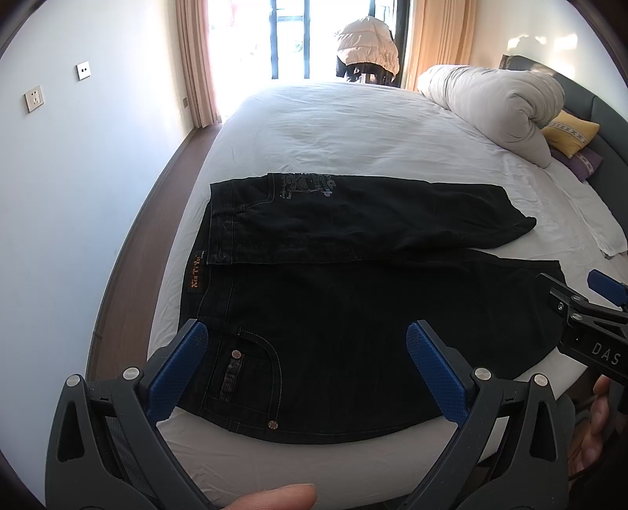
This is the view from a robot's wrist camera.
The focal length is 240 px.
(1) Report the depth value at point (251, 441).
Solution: Roughly 18.9 centimetres from the viewpoint.
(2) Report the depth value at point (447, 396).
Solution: Roughly 6.7 centimetres from the viewpoint.
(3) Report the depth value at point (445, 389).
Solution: Roughly 6.9 centimetres from the viewpoint.
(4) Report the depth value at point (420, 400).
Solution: Roughly 21.4 centimetres from the viewpoint.
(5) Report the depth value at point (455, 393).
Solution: Roughly 6.2 centimetres from the viewpoint.
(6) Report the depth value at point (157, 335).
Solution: Roughly 24.7 centimetres from the viewpoint.
